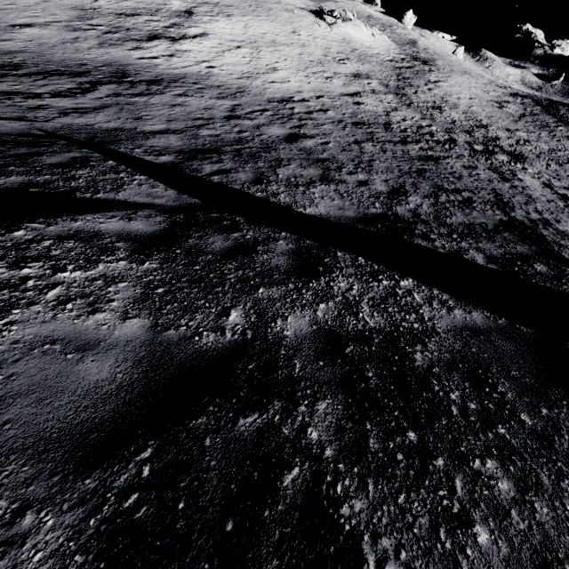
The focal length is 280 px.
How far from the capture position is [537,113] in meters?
25.6

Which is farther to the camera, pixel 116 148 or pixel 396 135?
pixel 396 135

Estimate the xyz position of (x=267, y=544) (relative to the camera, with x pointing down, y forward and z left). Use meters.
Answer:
(1.21, 1.32, 0.08)

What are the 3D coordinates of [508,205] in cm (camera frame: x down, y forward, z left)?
(-254, 917, -721)

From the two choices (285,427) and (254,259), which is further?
(254,259)

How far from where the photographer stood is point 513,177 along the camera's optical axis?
12766 mm

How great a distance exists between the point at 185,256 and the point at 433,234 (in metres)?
5.34

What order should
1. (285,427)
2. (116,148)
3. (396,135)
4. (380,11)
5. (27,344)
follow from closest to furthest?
(285,427), (27,344), (116,148), (396,135), (380,11)

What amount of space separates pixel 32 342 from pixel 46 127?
9.64 metres

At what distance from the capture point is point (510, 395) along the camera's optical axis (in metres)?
2.55

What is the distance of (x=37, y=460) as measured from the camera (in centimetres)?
143

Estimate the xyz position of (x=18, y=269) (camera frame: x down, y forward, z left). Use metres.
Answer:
(-0.14, 2.71, 2.54)

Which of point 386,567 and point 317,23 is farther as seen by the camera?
point 317,23

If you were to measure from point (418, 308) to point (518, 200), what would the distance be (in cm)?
954

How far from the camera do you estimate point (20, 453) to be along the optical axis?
1431 mm

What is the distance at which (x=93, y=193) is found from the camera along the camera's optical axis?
17.3 feet

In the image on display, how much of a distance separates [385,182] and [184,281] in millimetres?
7861

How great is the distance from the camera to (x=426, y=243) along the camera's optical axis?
5.76 m

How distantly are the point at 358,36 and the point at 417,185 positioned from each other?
34.6 metres

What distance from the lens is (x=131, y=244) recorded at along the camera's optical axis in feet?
12.2

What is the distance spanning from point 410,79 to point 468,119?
9100 mm

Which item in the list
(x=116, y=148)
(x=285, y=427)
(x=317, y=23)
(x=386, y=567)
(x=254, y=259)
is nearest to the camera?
(x=386, y=567)

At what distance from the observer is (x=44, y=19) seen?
18.1m
